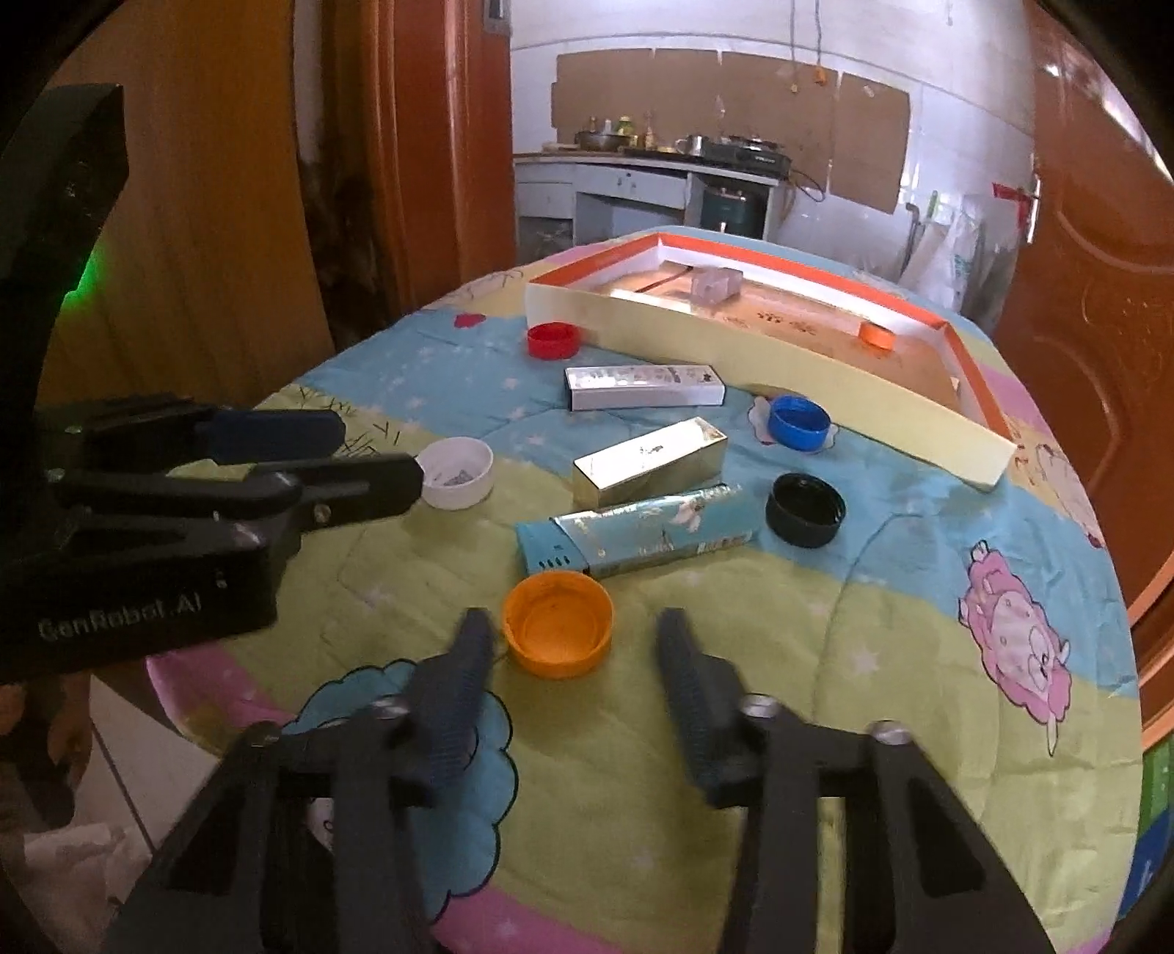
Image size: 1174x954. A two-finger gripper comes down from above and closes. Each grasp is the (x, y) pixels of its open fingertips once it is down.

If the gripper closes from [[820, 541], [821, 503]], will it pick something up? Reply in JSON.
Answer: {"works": false, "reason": "too_narrow"}

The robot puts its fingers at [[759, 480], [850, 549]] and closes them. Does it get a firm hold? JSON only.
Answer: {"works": true}

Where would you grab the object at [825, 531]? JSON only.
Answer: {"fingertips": [[758, 477], [850, 557]]}

